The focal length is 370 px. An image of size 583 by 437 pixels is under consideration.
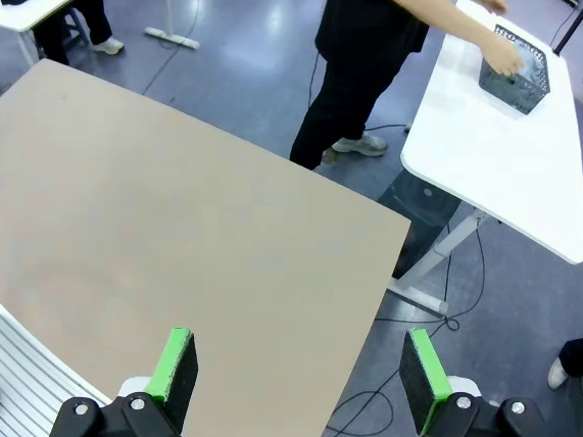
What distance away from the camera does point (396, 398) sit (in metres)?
1.41

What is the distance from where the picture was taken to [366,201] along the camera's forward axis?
0.78 metres

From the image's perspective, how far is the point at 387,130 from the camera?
82.83 inches

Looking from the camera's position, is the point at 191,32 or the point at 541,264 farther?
the point at 191,32

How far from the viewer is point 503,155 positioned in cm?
90.6

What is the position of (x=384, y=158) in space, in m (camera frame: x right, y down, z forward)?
(0.517, -0.336, 1.998)

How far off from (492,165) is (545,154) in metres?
0.26

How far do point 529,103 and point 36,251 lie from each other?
1.41 m

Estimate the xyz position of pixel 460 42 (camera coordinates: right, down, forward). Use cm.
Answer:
(62.4, -66.2, 116.3)

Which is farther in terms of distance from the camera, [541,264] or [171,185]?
[541,264]

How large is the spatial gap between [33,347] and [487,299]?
1878 mm

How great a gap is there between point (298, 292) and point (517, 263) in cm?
165.6

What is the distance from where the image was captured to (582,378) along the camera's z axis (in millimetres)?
1457

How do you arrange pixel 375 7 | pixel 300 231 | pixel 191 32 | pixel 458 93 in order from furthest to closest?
pixel 191 32
pixel 458 93
pixel 375 7
pixel 300 231

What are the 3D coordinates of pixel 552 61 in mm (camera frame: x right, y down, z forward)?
(1167, -720, 1251)

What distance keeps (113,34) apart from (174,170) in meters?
2.34

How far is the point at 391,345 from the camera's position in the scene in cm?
151.6

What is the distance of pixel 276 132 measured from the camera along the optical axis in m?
2.00

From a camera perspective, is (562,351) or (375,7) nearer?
(375,7)

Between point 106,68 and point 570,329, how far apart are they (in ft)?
10.95

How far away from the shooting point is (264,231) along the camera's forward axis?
719 mm

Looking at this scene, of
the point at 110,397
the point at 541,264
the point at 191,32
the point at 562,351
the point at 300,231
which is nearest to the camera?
the point at 110,397

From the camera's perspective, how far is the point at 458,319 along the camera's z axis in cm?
159.3
